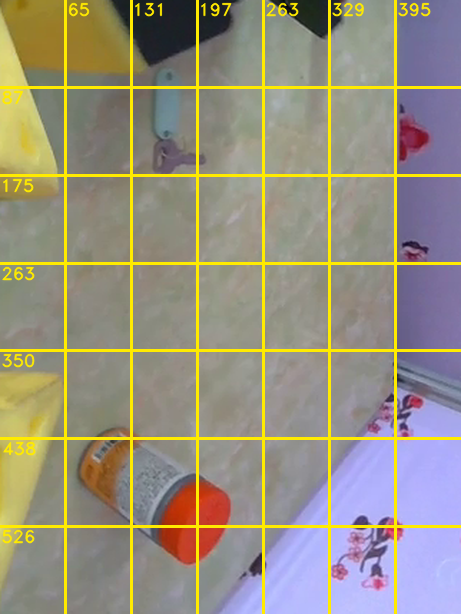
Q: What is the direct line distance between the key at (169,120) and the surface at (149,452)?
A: Straight line: 239mm.
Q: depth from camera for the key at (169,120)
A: 395mm from the camera.
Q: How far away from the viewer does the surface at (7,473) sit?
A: It's 73mm away.
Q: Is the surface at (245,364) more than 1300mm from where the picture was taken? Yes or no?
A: no
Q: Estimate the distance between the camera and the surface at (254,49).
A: 441mm, roughly.
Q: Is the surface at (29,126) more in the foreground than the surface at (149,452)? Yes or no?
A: yes
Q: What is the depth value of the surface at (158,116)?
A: Looks like 386mm.
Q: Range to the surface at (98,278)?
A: 390mm.
